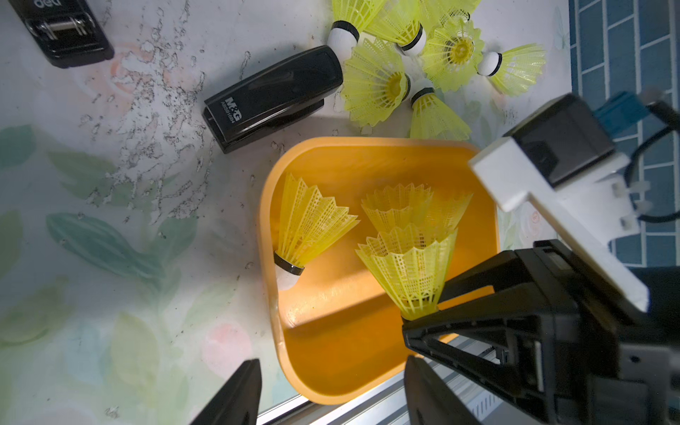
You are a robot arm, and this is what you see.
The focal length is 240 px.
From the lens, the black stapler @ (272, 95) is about 6 in away.
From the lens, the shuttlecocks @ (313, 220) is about 6 in away.
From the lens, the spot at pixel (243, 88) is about 6 in away.
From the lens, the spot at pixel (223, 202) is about 7 in away.
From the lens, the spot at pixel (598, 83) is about 20 in away.
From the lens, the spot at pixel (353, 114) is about 9 in away.
